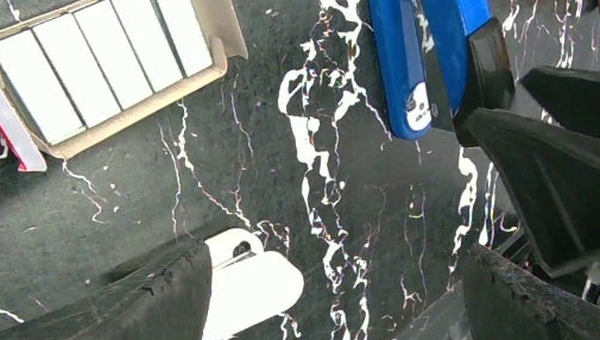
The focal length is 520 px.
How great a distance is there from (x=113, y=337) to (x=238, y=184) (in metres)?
0.147

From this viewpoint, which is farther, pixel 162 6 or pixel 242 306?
pixel 242 306

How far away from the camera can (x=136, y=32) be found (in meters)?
0.180

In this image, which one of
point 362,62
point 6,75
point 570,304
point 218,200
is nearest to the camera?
point 570,304

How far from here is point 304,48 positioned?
238 mm

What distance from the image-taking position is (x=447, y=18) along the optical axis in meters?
0.230

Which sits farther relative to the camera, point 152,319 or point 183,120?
point 183,120

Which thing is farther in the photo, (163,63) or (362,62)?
(362,62)

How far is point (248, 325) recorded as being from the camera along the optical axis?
8.22 inches

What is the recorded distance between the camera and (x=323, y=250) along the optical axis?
0.286 m

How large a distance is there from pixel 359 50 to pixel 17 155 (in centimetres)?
16.3

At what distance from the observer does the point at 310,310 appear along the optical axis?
29.4 centimetres

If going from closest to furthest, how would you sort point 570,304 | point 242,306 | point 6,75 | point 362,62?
point 570,304
point 6,75
point 242,306
point 362,62

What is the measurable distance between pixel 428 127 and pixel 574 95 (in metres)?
0.092

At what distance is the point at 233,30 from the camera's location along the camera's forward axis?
0.194 m

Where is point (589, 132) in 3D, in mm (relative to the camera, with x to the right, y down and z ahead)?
(139, -18, 235)

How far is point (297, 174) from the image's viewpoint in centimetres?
25.7

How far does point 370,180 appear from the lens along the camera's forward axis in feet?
0.973

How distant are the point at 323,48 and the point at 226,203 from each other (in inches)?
3.38

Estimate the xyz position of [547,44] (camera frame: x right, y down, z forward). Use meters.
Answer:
(0.199, -0.101, 0.401)

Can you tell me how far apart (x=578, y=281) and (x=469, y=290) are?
34.6cm

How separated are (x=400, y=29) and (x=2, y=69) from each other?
176 mm

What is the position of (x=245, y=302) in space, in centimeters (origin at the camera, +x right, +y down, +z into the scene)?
(-2.1, 5.3, 20.4)
